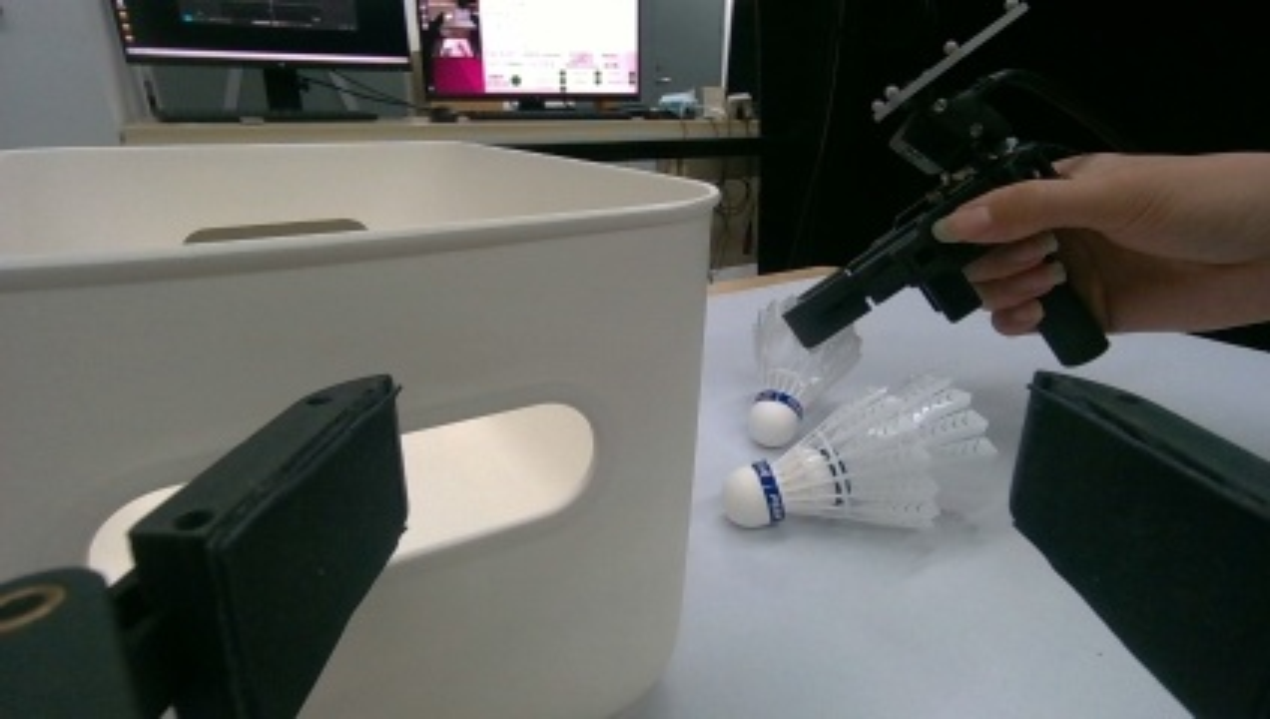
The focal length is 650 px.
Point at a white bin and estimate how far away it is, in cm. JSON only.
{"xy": [513, 289], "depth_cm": 12.1}
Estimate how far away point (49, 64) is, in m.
1.09
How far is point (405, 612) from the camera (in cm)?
13.1
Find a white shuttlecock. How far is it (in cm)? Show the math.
Location: (852, 471)
Endpoints: (827, 421), (891, 526)
Size in the image = √((891 - 827)² + (526 - 421)²) = 123 px
Actual size ≈ 5.0 cm
Distance from the camera = focal length · actual size / size in the image = 650 · 5.0 / 123 = 26.4 cm
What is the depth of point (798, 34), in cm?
145.3
